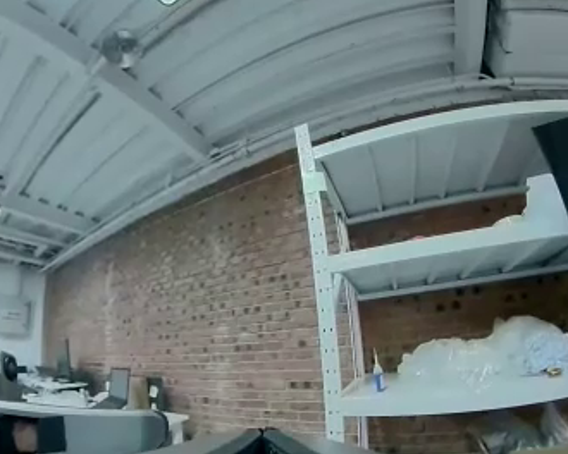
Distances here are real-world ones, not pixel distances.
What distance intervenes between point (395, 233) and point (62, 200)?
10.677ft

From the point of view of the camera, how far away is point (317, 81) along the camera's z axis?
180.3 cm

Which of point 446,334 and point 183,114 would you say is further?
point 183,114

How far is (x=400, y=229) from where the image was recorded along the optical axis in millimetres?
1359

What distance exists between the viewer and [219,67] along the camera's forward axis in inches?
63.86

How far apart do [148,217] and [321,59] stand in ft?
6.262

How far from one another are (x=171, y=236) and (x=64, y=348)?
1.477 metres

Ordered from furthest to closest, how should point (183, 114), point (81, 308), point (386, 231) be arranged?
point (81, 308), point (183, 114), point (386, 231)

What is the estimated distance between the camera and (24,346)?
98.85 inches

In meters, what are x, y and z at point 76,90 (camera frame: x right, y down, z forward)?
(-1.355, -1.023, 1.462)

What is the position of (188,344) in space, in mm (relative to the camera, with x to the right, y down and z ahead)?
(-682, 813, 1628)

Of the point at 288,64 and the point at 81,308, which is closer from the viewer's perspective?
the point at 288,64

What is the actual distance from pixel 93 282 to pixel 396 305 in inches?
115.88

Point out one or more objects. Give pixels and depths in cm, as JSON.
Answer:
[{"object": "brick wall", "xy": [197, 301], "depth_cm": 173.1}]

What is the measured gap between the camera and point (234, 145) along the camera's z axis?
1.946 meters

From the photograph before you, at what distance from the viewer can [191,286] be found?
180.1 centimetres

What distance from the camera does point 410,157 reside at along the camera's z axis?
0.975 meters

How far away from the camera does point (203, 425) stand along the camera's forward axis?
4.426 ft
